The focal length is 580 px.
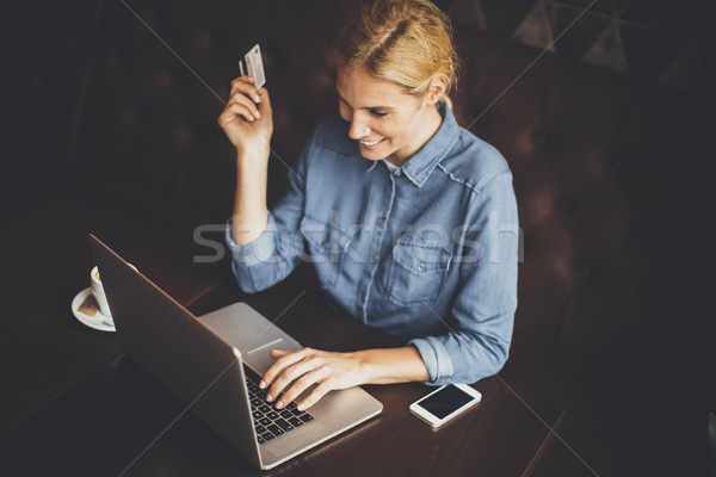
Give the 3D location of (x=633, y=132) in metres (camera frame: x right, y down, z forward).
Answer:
(0.52, -0.20, 1.10)

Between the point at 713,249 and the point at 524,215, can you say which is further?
the point at 524,215

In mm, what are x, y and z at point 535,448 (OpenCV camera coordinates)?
(246, 292, 808)

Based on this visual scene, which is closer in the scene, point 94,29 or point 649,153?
point 649,153

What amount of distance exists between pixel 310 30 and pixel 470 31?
15.4 inches

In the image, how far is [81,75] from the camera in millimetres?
1792

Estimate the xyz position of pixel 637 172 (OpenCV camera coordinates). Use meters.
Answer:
(0.54, -0.13, 1.12)

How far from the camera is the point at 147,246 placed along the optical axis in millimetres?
1179

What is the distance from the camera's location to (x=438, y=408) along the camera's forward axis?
854 millimetres

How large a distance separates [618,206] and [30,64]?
1808 mm

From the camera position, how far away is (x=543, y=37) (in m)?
1.29

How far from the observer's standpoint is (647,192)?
44.1 inches

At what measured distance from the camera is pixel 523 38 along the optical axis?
1.32 meters

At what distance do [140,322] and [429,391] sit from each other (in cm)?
43

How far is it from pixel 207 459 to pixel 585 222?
0.87 metres

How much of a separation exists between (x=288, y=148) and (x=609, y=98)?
777 mm

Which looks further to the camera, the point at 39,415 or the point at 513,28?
the point at 513,28

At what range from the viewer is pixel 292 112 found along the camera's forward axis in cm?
150

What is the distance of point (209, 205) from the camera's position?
1.68m

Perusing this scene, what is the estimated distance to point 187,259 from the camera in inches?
45.8

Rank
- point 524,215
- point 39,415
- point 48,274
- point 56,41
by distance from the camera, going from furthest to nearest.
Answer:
1. point 56,41
2. point 524,215
3. point 48,274
4. point 39,415

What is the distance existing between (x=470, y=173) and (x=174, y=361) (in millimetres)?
597

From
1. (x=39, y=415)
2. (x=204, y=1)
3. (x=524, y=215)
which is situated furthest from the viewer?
(x=204, y=1)
